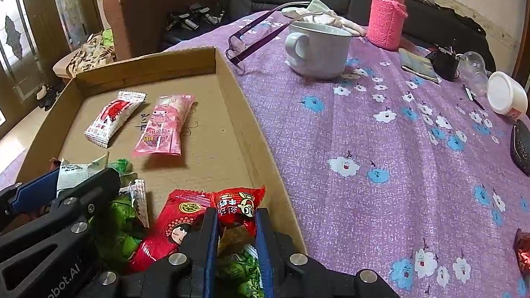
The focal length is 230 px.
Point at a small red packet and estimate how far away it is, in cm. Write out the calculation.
Position in the image: (235, 204)
Opposite edges: (212, 200), (255, 210)
Span in the image = sqrt((255 - 212)**2 + (210 - 200)**2) = 44 px
Actual span ~ 2.3 cm
Distance = focal length * actual span / span in the image = 230 * 2.3 / 44 = 12.0 cm
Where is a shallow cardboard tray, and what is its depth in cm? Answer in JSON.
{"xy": [225, 148], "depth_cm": 20.0}
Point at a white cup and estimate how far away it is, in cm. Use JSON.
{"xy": [317, 48], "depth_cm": 23.9}
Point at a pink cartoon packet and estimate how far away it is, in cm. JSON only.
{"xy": [160, 136], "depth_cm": 18.6}
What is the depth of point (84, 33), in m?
2.293
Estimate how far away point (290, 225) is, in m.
0.115
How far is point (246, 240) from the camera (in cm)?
11.7
